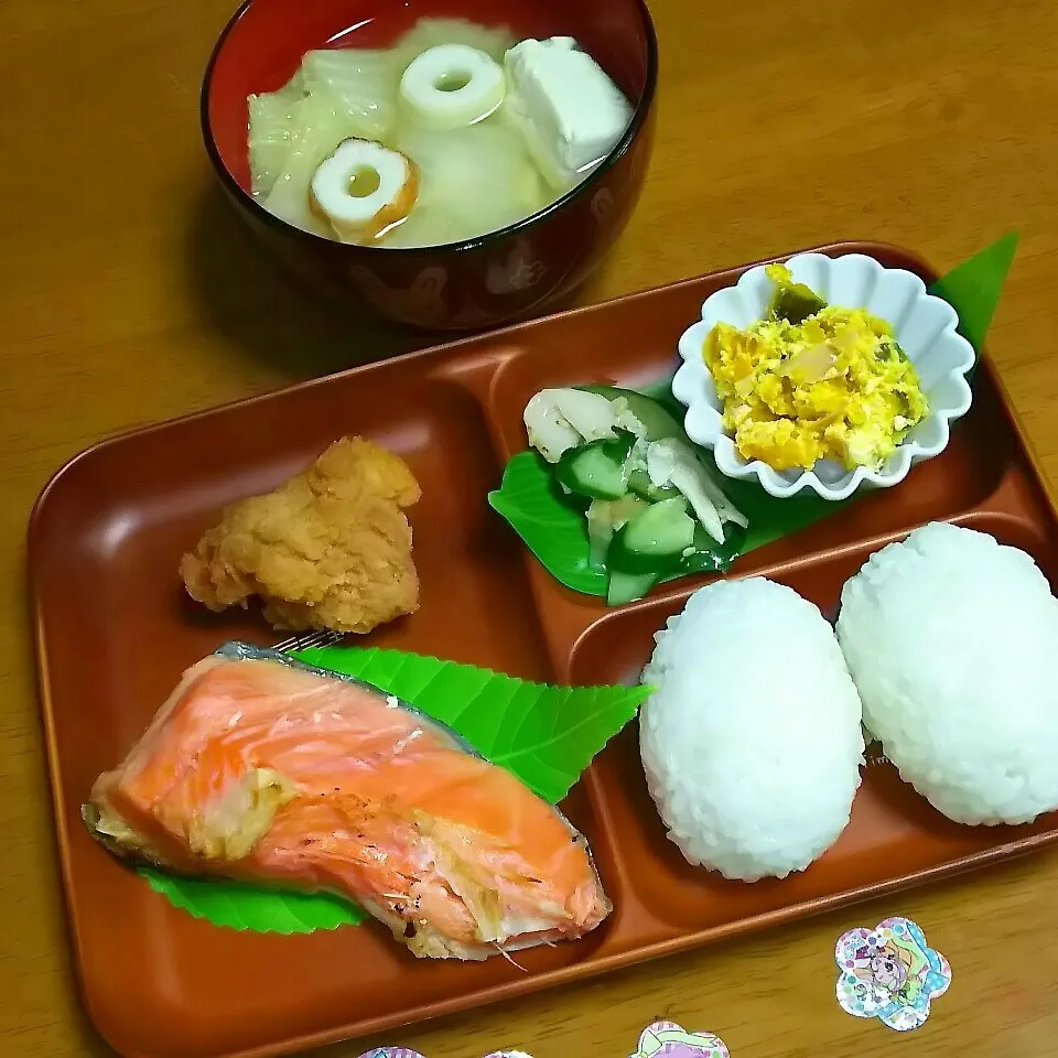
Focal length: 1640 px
Compute the depth of the white rice ball at column 752, row 730 in camera coordinates. Answer in centimetres. Roughly is fine. Tell me briefly.
It's roughly 39cm from the lens.
Compute the depth of the green plastic leaf garnish at column 478, row 718 in camera coordinates. Answer in centimetres. Roughly is fine. Tell me briefly.
It's roughly 41cm from the lens.
Compute the depth of the sliced cucumber at column 644, row 411 in camera coordinates. Answer in centimetres. Roughly is fine. Tell me briefly.
It's roughly 43cm from the lens.
Compute the depth of the surface at column 335, row 108 in camera coordinates. Answer in centimetres. Roughly is fine. Tell me briefly.
It's roughly 44cm from the lens.
Compute the depth of the surface at column 222, row 231 in camera coordinates. Answer in centimetres. Roughly is fine. Tell me briefly.
It's roughly 48cm from the lens.
Compute the depth of the white scalloped dish in camera coordinates. Answer in centimetres. Roughly is fine. Tell me briefly.
It's roughly 43cm from the lens.
What distance is the grilled salmon fillet from the camera at (centimetres)? Roughly is fine. Tell me briefly.
Its depth is about 39cm.
